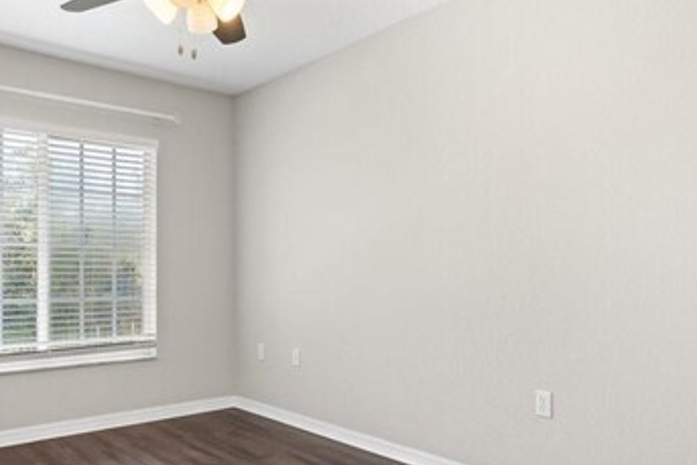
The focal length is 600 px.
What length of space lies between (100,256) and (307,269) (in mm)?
1475

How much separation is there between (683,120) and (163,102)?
3.36m

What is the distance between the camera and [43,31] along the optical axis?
349 cm

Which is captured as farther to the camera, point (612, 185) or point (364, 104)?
point (364, 104)

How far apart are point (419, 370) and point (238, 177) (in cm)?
228

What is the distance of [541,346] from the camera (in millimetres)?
2932

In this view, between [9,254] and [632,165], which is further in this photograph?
[9,254]

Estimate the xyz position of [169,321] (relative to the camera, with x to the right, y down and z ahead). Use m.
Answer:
(-1.37, 0.68, 4.39)

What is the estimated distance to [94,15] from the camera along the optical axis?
330cm

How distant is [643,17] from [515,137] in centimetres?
69

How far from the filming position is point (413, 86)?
3.56 m

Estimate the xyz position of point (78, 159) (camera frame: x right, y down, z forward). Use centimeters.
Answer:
(-188, -51, 399)

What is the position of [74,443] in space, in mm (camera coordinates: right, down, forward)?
(-1749, 1344, 3537)

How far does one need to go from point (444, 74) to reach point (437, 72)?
5cm

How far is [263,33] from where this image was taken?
3684 mm

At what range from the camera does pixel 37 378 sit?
3.65 metres

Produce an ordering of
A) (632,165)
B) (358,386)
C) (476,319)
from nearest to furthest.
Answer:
(632,165) < (476,319) < (358,386)

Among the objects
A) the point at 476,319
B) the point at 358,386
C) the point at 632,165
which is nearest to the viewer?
the point at 632,165

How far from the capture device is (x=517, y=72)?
10.2ft

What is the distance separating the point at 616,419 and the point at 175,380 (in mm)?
2996

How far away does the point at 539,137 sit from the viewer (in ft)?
9.84

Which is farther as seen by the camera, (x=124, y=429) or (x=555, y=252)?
(x=124, y=429)

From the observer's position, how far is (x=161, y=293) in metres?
4.36
